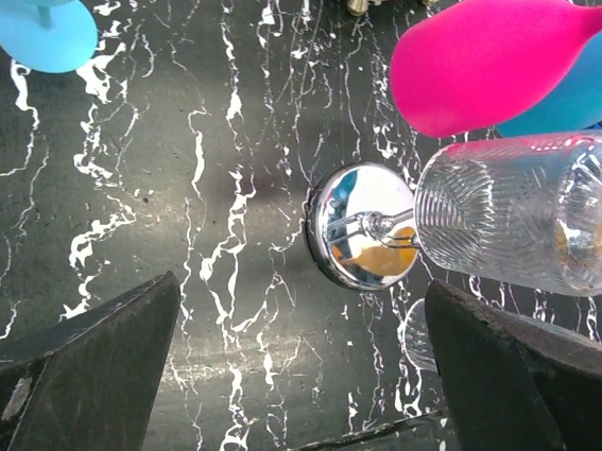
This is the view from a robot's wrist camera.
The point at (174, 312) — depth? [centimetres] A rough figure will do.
Approx. 15 centimetres.

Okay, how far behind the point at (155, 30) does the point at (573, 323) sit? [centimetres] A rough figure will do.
Approx. 26 centimetres.

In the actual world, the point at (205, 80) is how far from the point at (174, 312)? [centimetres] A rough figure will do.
Approx. 31 centimetres.

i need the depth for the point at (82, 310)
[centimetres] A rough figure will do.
Approx. 34 centimetres.

